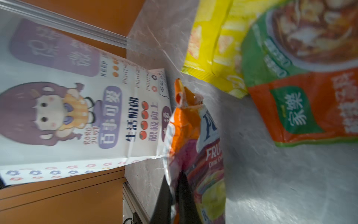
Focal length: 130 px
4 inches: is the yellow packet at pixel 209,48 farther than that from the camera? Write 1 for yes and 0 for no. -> 1
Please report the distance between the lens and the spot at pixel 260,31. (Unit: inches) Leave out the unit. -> 5.0
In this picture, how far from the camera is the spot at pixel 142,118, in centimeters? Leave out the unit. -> 22.5
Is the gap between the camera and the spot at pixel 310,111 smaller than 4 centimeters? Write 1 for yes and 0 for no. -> 0
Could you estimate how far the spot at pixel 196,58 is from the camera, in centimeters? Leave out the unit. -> 19.4
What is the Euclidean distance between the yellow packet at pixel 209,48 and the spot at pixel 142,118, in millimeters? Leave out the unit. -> 151
